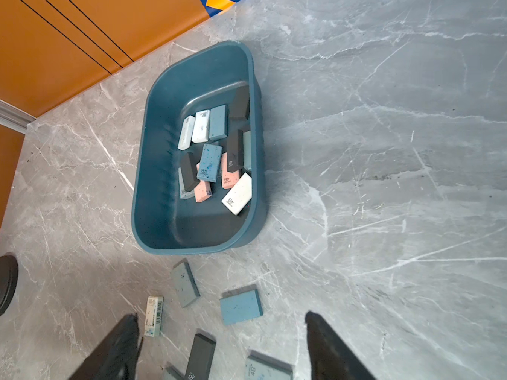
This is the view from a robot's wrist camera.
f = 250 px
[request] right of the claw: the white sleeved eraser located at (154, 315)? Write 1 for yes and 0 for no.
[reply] 0
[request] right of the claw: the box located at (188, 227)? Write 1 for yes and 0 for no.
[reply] 0
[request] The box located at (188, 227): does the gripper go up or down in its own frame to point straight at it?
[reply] Move down.
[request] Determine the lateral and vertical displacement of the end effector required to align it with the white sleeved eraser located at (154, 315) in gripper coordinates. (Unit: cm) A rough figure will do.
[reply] Shift 9 centimetres left and 19 centimetres down.
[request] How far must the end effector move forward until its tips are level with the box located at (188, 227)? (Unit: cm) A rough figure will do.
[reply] 22 centimetres ahead.
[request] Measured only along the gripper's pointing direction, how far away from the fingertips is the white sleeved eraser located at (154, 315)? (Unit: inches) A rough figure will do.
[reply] Roughly 6 inches.
